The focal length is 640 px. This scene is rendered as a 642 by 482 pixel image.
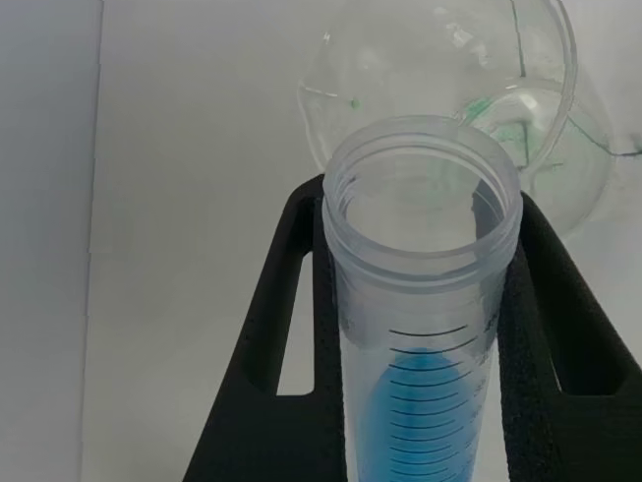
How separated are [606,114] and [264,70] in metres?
0.186

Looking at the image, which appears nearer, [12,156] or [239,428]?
[239,428]

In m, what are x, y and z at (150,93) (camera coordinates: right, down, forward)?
(-0.104, -0.091, 0.396)

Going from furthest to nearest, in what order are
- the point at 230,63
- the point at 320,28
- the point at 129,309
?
the point at 129,309, the point at 230,63, the point at 320,28

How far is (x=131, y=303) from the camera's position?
0.404 m

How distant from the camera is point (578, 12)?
0.866ft

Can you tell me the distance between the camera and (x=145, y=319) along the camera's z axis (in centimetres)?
39.4

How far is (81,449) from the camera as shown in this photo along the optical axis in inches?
15.27

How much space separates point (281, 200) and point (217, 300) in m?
0.069

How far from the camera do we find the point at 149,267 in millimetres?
394

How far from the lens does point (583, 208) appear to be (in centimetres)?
25.2

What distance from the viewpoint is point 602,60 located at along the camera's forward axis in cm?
25.6

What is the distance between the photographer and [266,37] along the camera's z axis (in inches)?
14.01

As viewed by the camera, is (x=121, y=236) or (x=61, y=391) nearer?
(x=61, y=391)

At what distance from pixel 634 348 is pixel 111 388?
0.305 m

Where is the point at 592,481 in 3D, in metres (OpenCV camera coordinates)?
(0.028, 0.025, 0.065)

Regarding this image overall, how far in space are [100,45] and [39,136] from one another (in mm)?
82

